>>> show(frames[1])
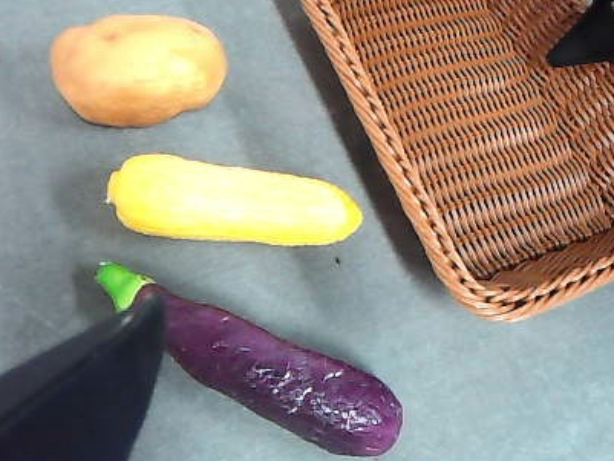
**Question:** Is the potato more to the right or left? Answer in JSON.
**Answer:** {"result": "left"}

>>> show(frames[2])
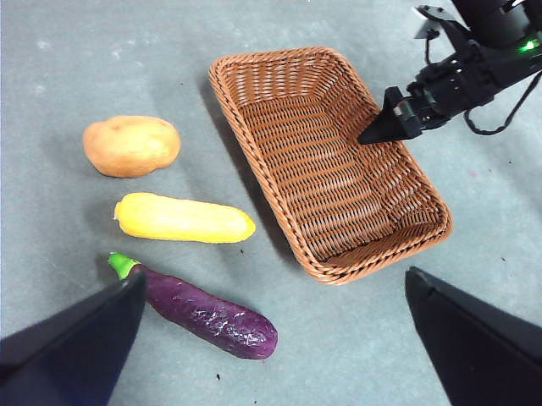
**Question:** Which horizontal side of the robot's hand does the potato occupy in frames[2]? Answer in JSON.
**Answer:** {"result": "left"}

